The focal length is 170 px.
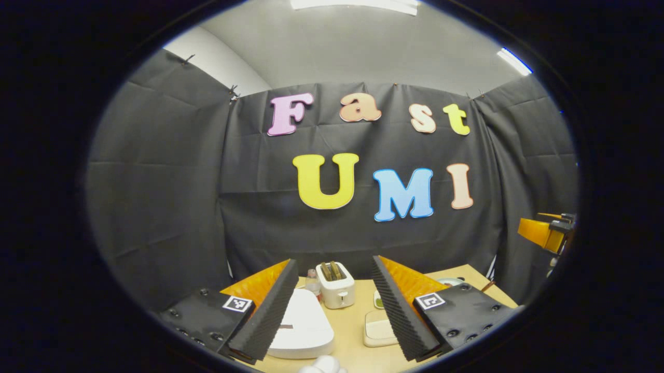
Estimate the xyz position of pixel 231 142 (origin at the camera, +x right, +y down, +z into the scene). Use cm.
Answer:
(-71.8, -37.2, 98.2)

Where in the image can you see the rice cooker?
(303, 326)

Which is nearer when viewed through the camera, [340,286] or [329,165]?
[340,286]

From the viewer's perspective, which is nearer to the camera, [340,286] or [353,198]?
[340,286]

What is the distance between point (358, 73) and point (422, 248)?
3128 mm

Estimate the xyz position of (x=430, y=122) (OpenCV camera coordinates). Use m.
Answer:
(0.659, -0.505, 0.889)

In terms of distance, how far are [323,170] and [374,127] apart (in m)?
0.430

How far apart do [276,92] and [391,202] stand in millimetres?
1224

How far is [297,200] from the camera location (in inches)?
36.23

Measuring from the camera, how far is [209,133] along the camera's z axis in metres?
0.853

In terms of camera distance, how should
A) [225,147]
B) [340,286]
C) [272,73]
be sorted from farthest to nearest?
[272,73] > [225,147] > [340,286]

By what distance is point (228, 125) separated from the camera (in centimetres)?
100.3

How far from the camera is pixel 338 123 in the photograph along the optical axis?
94.8 centimetres

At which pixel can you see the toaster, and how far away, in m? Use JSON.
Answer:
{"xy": [335, 285], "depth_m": 0.563}

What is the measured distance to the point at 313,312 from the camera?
15.89 inches

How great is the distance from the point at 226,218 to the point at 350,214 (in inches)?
31.73

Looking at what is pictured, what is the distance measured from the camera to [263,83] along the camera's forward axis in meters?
2.549

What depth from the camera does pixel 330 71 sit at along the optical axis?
2.311 m

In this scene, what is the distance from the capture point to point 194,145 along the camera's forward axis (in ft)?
2.399
